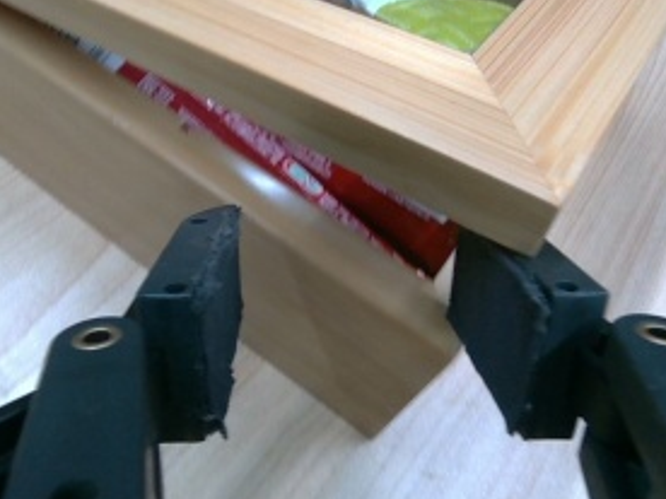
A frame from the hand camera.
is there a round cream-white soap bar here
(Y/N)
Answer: N
